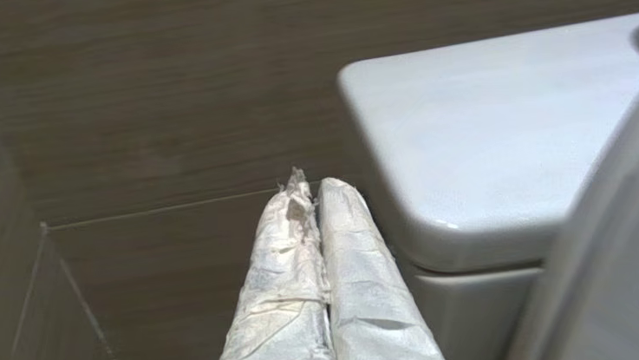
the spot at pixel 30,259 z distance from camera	46.5 cm.
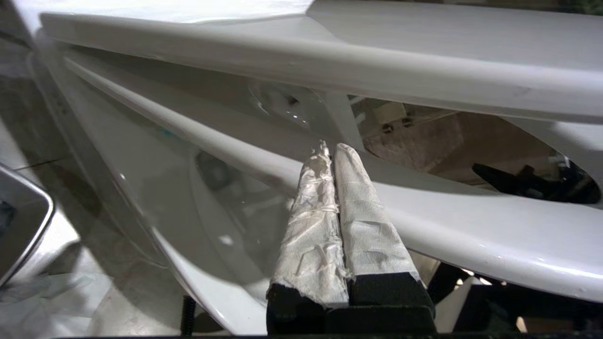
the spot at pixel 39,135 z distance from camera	62.2 cm.
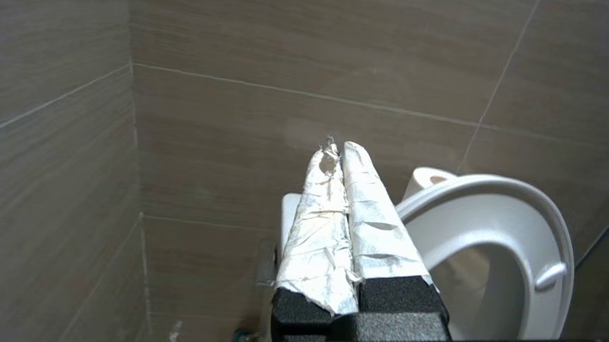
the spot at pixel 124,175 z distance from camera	55.7 cm.
